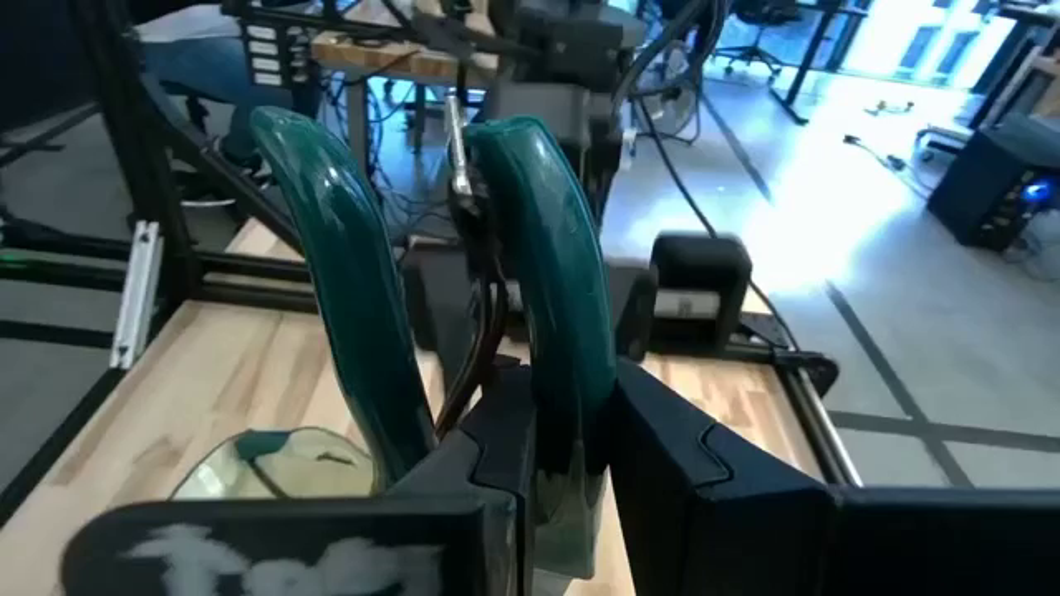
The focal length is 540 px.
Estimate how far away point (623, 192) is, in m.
2.719
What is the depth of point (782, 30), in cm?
430.3
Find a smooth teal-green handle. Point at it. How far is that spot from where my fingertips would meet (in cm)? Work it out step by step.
Where the fingertips would meet: at (579, 385), depth ~ 10.9 cm
Smooth teal-green handle: at (328, 196), depth ~ 7.7 cm
Forward = object depth - fingertip depth = 7.7 - 10.9 = -3.2 cm
Right of the fingertips ~ -3.9 cm
Down from the fingertips ~ -3.2 cm
Straight-line distance = sqrt(forward**2 + right**2 + down**2) = sqrt((-3.2)**2 + (-3.9)**2 + (-3.2)**2) = 6.0 cm
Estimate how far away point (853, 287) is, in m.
2.368
